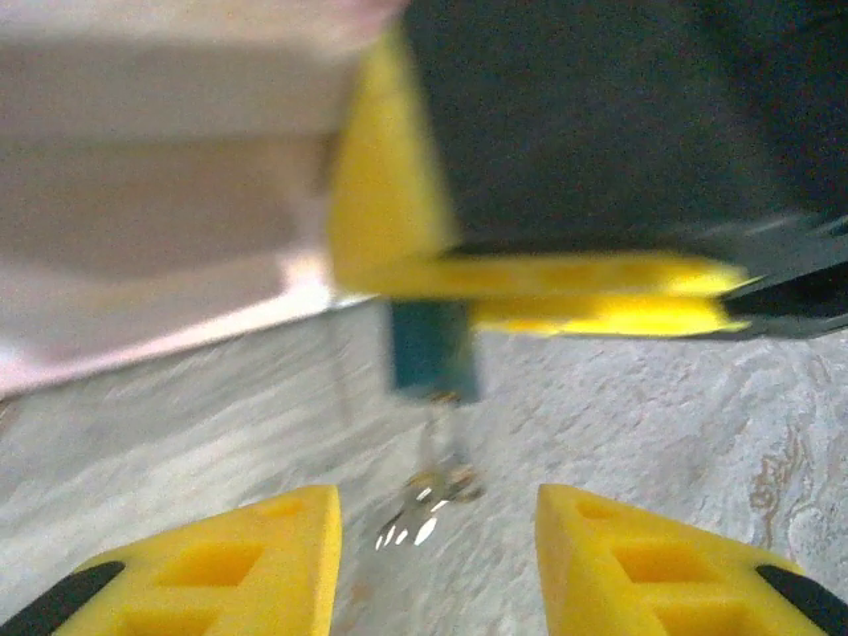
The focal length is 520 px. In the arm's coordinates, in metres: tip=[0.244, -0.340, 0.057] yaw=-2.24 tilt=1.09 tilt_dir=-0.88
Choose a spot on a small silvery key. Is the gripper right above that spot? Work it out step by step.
Small silvery key: at (431, 486)
Going straight down, the gripper lands at: (375, 554)
Error right in the picture ≈ 0.014 m
Error up in the picture ≈ 0.018 m
Picture right, in the arm's axes = (cos(yaw), sin(yaw)) = (cos(-2.24), sin(-2.24)) = (-0.620, -0.784)
Picture up, in the arm's axes = (-sin(yaw), cos(yaw)) = (0.784, -0.620)
Move = error right × picture right + error up × picture up = 0.014 × (-0.620, -0.784) + 0.018 × (0.784, -0.620) = (0.005, -0.022) m
Goal = tip + move = (0.244, -0.340) + (0.005, -0.022) = (0.249, -0.362) m
Length of the move = √(0.005² + (-0.022)²) = 0.023 m
Lined up (within 0.02 m)? 0.023 ≥ 0.02, so no
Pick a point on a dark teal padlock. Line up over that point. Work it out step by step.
Dark teal padlock: at (431, 347)
Going straight down, the gripper lands at: (375, 554)
Error right in the picture ≈ -0.010 m, ignoring height (the point only appears right of the landing spot because of the viewpoint)
Error up in the picture ≈ 0.022 m
Picture right, in the arm's axes = (cos(yaw), sin(yaw)) = (cos(-2.24), sin(-2.24)) = (-0.620, -0.784)
Picture up, in the arm's axes = (-sin(yaw), cos(yaw)) = (0.784, -0.620)
Move = error right × picture right + error up × picture up = -0.010 × (-0.620, -0.784) + 0.022 × (0.784, -0.620) = (0.023, -0.006) m
Goal = tip + move = (0.244, -0.340) + (0.023, -0.006) = (0.267, -0.346) m
Length of the move = √(0.023² + (-0.006)²) = 0.024 m
Lined up already (within 0.02 m)? 0.024 ≥ 0.02, so no
